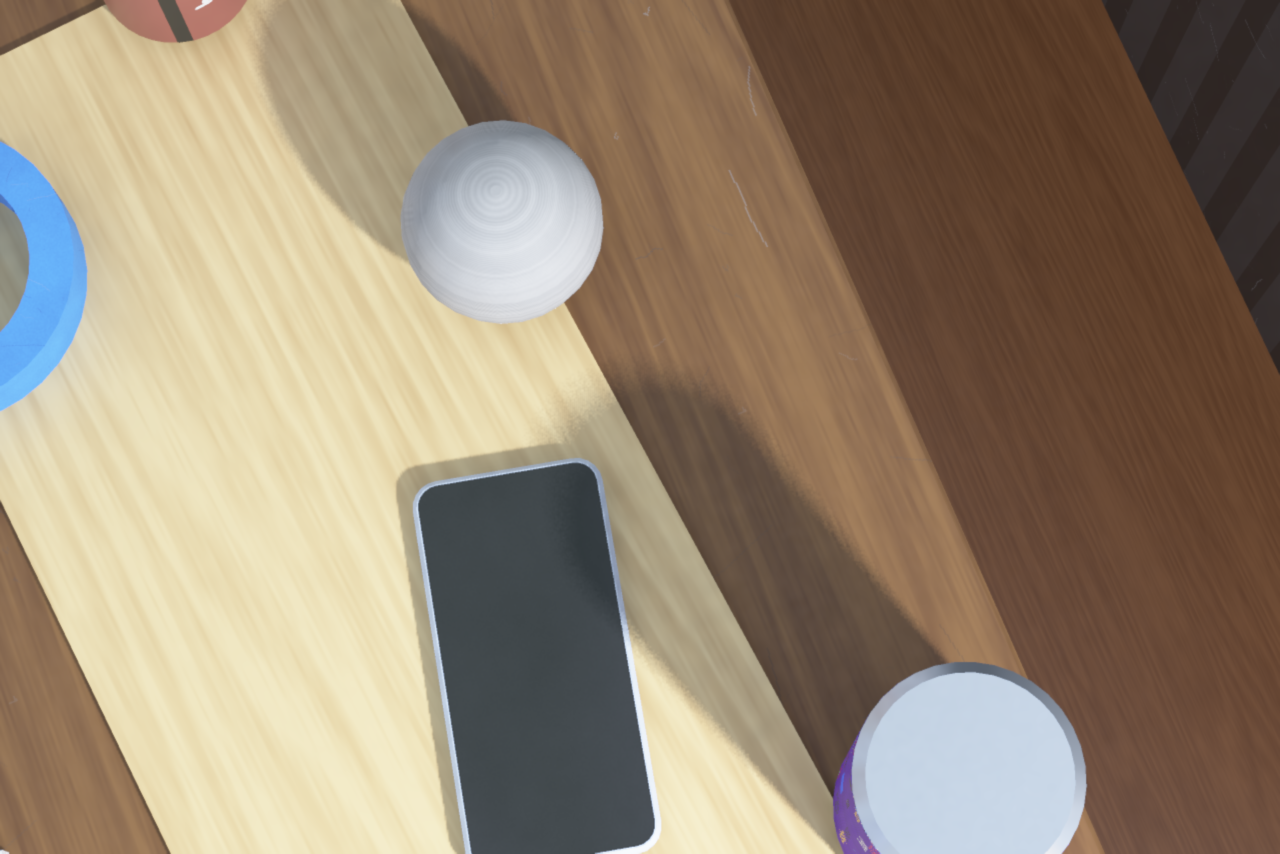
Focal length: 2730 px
Is the can at (961, 768) more distant from the camera than 400 mm? (Y/N)
Y.
How far does the phone at (536, 663) lie from the point of view of this shot? A rough figure will do.
Approximately 969 mm.
How far is the surface at (1232, 135) to the surface at (694, 397)? A rough figure will do.
Approximately 741 mm.
Find the depth of the ball at (502, 222). A rough figure will do.
Approximately 941 mm.
